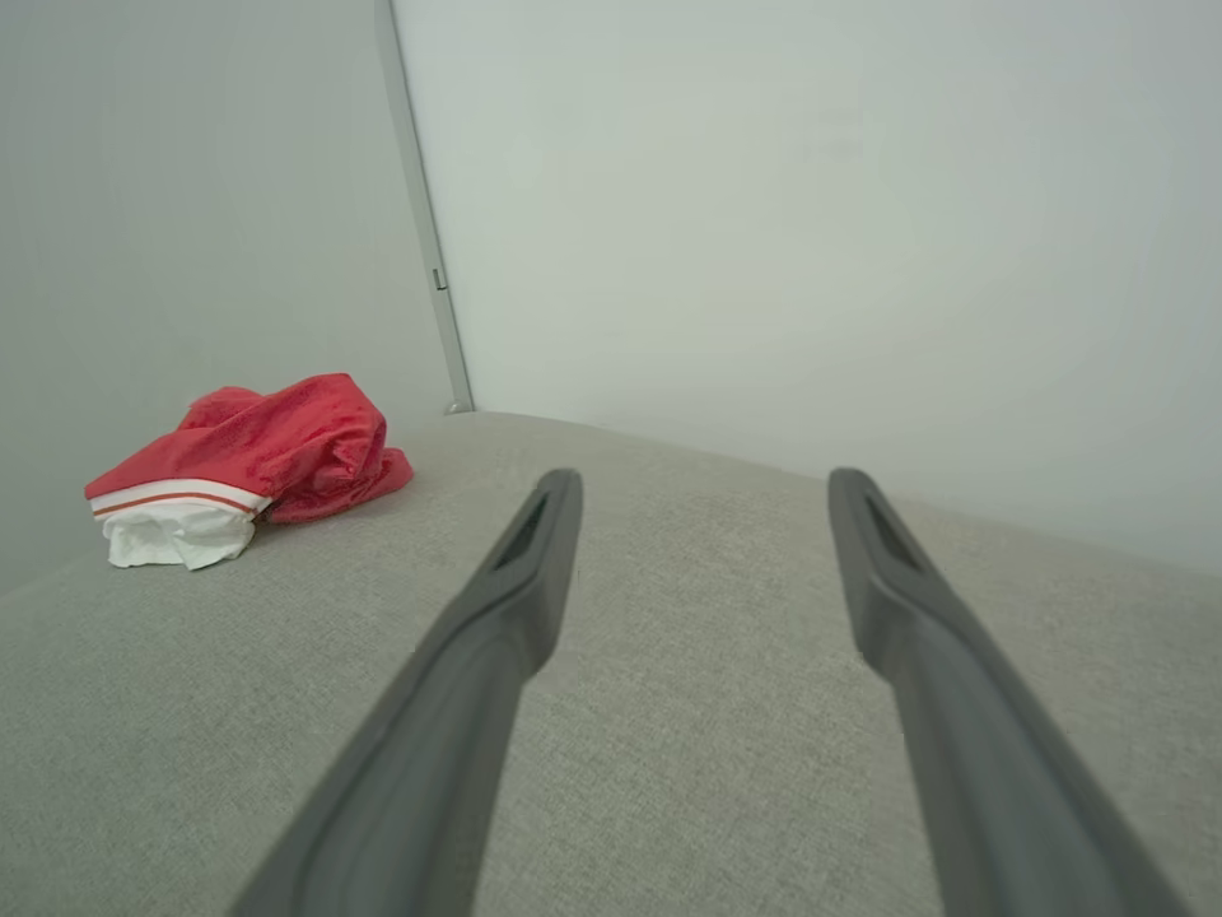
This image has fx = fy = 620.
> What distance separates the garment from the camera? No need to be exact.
43 cm
